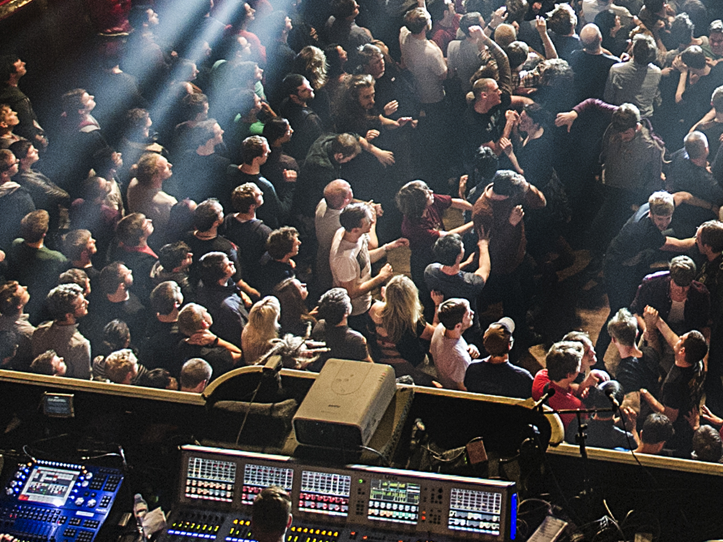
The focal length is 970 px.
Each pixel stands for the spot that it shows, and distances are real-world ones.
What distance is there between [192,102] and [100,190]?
3.97 feet

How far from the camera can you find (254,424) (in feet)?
16.5

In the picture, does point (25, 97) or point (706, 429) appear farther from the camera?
point (25, 97)

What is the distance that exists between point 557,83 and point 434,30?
1478 millimetres

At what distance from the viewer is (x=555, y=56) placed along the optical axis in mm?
8832

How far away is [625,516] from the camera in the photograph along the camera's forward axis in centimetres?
458

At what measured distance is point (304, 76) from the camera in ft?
29.1

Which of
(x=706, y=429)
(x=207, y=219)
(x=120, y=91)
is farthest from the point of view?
(x=120, y=91)

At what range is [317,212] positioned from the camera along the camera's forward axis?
25.9 feet

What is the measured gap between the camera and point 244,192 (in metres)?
7.67

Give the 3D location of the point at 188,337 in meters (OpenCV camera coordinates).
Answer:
(-1.26, 0.48, 7.07)

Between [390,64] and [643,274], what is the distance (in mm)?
3229

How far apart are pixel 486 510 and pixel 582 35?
5601 mm

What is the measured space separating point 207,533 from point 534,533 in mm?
1571

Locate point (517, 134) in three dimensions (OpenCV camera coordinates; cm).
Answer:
(132, -116, 818)

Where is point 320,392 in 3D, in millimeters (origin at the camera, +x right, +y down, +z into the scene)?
(-200, 594, 4725)

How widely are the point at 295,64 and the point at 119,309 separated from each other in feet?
9.63

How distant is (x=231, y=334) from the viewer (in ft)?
23.6

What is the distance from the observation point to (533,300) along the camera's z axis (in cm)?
736

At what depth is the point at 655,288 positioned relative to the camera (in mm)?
6793

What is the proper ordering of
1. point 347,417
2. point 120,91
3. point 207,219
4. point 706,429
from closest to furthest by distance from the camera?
point 347,417 → point 706,429 → point 207,219 → point 120,91

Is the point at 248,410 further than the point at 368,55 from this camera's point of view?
No
